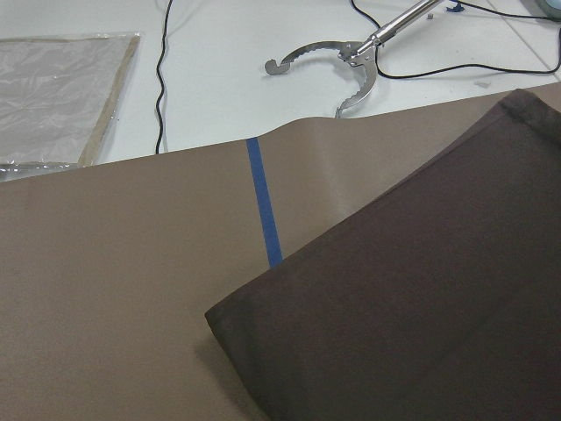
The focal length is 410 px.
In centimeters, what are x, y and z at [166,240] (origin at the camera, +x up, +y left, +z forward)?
(-2.1, 8.6, 30.7)

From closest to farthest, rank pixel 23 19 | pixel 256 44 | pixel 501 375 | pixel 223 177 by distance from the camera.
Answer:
pixel 501 375, pixel 223 177, pixel 256 44, pixel 23 19

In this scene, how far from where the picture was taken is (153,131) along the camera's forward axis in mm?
525

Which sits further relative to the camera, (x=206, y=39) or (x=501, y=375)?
(x=206, y=39)

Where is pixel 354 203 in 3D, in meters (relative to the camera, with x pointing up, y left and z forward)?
(0.007, -0.057, 0.314)

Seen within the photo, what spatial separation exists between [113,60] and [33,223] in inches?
14.61

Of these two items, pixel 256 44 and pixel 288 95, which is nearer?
pixel 288 95

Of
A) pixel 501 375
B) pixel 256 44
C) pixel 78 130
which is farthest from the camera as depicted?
pixel 256 44

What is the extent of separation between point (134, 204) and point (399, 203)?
207 mm

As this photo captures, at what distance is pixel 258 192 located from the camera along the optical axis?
0.325 meters

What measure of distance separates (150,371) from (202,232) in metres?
0.102

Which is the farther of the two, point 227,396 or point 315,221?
point 315,221

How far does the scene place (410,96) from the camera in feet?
1.734

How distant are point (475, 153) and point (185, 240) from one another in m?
0.241

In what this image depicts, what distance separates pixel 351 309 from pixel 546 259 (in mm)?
138

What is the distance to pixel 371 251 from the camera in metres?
0.288

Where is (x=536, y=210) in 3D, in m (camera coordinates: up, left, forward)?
(0.002, -0.188, 0.298)

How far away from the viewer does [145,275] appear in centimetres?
29.1

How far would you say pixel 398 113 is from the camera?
36.3cm

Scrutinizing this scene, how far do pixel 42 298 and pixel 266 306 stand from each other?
0.161m

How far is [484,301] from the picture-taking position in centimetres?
26.3

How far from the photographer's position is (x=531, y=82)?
1.738 ft

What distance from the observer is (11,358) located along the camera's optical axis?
265 millimetres
